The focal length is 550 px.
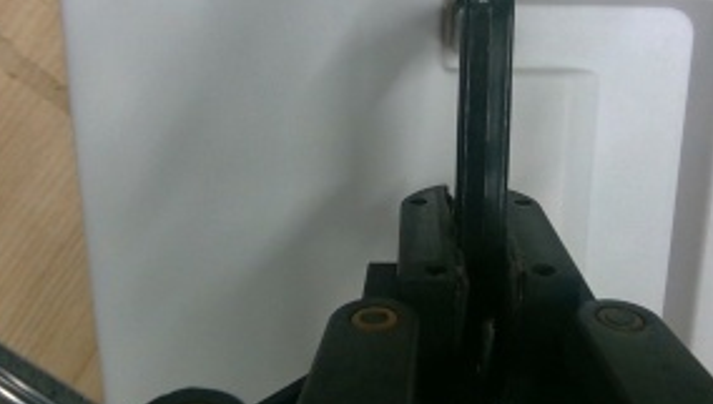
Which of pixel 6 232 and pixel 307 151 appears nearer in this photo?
pixel 307 151

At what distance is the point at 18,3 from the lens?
16.7cm

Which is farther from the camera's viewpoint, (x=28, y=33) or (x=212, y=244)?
(x=28, y=33)

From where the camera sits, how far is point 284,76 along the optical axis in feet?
0.376

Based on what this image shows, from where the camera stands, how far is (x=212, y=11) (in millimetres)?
112

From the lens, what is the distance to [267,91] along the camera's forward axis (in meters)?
0.116

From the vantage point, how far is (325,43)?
0.366 feet

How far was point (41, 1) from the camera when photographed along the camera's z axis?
0.544ft

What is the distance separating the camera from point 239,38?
0.113 metres

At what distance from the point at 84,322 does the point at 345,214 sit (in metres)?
0.109

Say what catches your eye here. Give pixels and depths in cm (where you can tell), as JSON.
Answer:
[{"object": "black handle", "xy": [485, 114]}, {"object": "white lid", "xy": [259, 141], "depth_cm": 11.9}]

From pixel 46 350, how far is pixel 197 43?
5.03 inches

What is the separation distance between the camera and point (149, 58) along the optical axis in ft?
0.376

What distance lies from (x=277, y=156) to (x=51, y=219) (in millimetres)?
97

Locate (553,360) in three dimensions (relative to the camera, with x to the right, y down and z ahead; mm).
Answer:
(27, 22, 73)

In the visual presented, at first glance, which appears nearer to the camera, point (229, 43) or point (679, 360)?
point (679, 360)

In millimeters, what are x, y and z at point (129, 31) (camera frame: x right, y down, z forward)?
(-44, -34, 113)
